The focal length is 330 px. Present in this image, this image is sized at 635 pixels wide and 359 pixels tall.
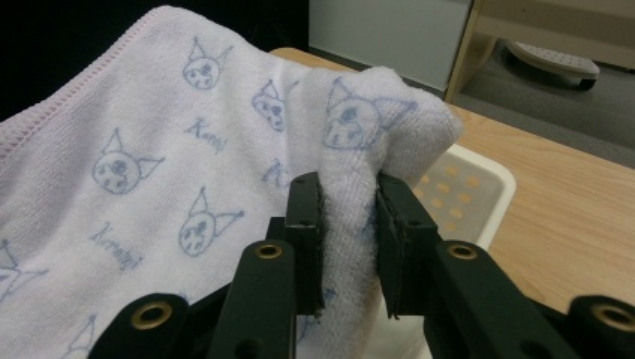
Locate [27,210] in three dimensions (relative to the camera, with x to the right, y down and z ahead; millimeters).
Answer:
(-103, 11, 115)

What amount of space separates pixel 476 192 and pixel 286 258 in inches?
7.03

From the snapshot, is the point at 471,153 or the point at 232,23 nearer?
the point at 471,153

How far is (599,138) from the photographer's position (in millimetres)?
1239

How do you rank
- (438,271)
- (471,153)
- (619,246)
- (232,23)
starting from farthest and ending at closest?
(232,23), (619,246), (471,153), (438,271)

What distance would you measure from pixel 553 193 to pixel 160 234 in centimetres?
32.1

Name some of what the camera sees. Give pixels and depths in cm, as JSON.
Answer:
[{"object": "towel", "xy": [352, 217], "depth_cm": 8.7}]

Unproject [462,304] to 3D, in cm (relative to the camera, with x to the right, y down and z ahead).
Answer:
(2.5, 2.1, 5.5)

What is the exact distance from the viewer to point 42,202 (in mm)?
118

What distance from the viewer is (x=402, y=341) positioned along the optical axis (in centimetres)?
20.4

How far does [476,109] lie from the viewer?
4.518 feet

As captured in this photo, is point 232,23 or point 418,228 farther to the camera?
point 232,23

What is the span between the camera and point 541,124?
1301 millimetres

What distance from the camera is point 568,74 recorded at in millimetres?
1435

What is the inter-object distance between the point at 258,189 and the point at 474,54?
1.505 meters

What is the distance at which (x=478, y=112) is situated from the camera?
1.360 metres

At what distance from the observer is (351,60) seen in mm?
1452

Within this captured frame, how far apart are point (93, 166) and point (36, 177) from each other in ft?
0.059
